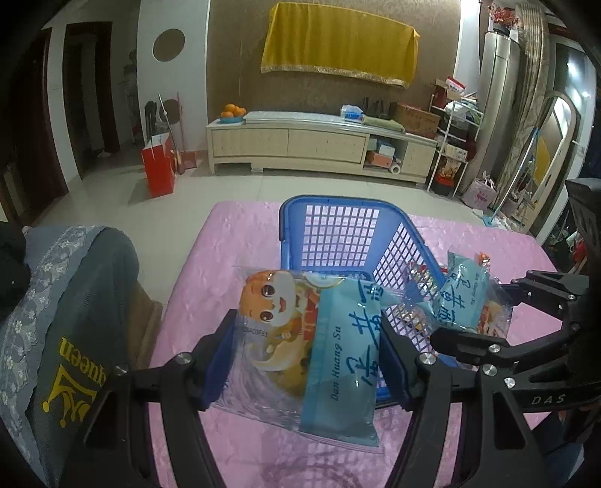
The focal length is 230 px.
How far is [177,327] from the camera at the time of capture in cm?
27.9

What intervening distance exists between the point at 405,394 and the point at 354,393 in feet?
0.082

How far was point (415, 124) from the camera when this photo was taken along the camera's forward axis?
1.400 meters

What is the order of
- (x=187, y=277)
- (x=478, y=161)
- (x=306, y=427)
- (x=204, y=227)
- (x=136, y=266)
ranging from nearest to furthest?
(x=306, y=427), (x=187, y=277), (x=204, y=227), (x=136, y=266), (x=478, y=161)

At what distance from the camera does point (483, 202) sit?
1.524 m

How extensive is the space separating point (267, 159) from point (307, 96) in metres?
0.632

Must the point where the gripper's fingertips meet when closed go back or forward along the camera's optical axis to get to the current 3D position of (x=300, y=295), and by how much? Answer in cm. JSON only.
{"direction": "back", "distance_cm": 3.3}

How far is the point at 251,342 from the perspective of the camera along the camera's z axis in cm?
9.0

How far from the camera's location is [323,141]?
1.442 metres

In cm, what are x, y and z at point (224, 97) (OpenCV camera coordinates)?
(-63.6, -123.9, 146.8)

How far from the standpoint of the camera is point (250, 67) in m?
1.305

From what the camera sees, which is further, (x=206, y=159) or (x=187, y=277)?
(x=206, y=159)

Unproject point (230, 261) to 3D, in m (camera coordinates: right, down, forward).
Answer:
(-0.127, 0.015, 0.383)

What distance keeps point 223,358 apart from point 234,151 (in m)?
1.631

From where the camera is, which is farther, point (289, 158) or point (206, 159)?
point (206, 159)

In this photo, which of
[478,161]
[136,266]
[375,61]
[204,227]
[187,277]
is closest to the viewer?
[187,277]

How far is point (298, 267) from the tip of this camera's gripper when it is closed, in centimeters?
24.2

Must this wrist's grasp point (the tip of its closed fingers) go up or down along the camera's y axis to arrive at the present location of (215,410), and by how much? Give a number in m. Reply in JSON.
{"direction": "down", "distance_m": 0.150}

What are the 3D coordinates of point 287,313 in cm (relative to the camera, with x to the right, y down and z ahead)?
(-0.7, 2.6, 9.4)

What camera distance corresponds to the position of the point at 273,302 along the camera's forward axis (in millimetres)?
96

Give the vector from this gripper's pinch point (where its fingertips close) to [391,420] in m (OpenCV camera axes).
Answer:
(0.107, 0.171, 0.080)

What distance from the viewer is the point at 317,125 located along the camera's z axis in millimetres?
1362

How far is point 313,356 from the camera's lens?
86 millimetres

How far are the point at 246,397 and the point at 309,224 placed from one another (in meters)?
0.273

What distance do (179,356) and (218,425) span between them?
0.685ft

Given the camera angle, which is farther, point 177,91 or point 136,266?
point 177,91

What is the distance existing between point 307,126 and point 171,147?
96.9 centimetres
